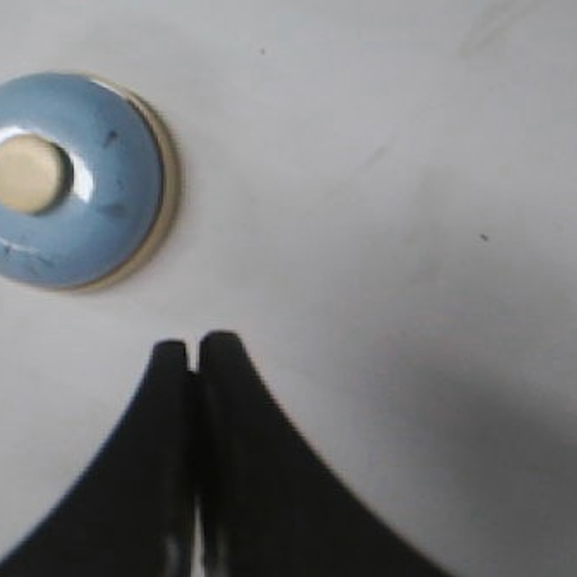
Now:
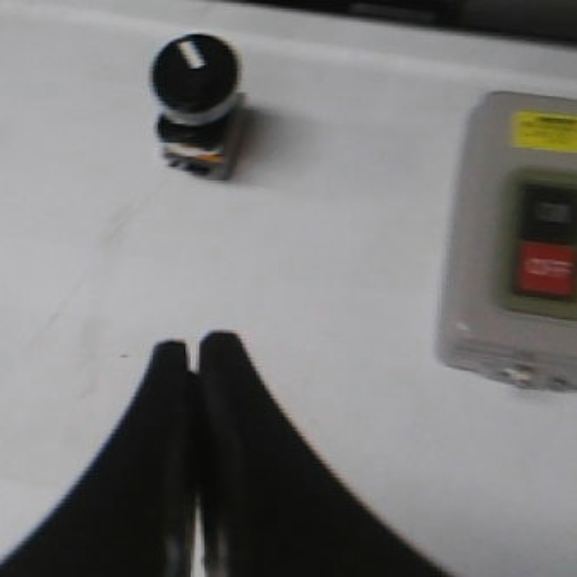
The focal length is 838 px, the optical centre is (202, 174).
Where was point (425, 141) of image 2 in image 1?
out of view
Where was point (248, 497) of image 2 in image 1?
on the gripper
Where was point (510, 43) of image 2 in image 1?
out of view
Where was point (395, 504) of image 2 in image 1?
out of view
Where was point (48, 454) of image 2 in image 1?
[350, 345]
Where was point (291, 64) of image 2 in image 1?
out of view
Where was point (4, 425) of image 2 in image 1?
[289, 291]
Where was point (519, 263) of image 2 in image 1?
out of view
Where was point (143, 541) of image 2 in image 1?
on the gripper
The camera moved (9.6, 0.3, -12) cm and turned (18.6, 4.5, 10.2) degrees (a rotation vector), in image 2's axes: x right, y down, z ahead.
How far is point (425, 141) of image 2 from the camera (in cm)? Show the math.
In image 1: out of view, so can't triangulate
Estimated depth: about 36.1 cm
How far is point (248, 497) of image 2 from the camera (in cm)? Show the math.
In image 1: it moves with the camera, so can't triangulate
Estimated depth: about 7.5 cm
